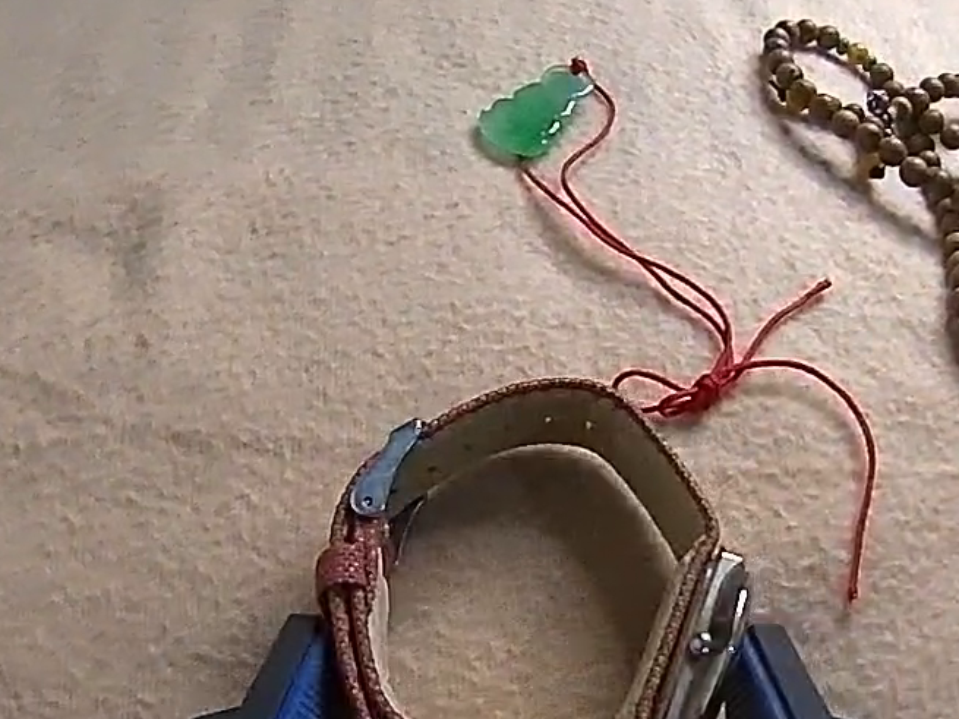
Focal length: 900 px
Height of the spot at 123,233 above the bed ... 0.0 centimeters
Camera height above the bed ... 12.5 centimeters
